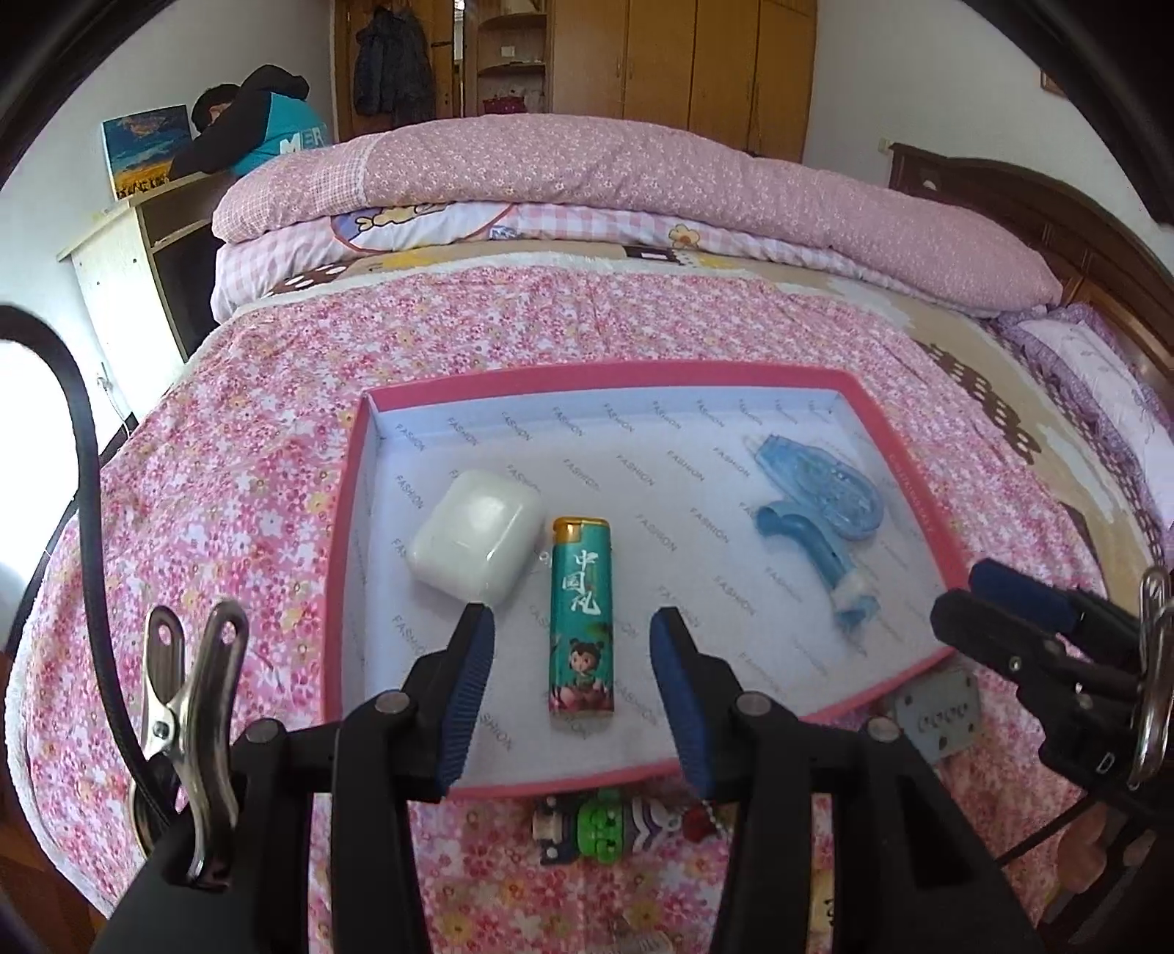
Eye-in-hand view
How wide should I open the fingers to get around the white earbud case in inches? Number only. 1.7
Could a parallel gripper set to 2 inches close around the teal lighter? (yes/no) Yes.
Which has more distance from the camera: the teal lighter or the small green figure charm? teal lighter
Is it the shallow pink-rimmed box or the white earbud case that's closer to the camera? white earbud case
